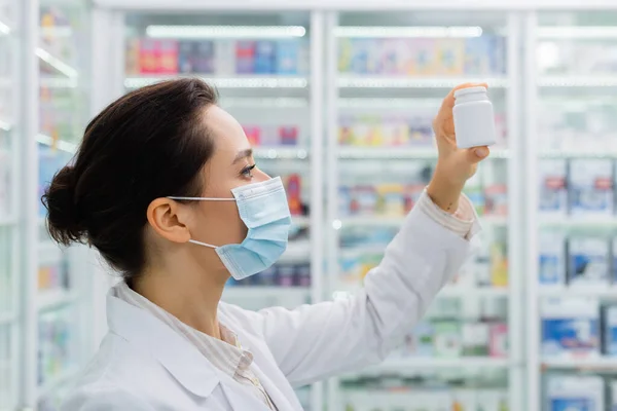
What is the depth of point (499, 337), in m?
3.730
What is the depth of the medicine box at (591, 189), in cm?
367.4
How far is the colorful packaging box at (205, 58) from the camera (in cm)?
377.1
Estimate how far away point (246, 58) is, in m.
3.760
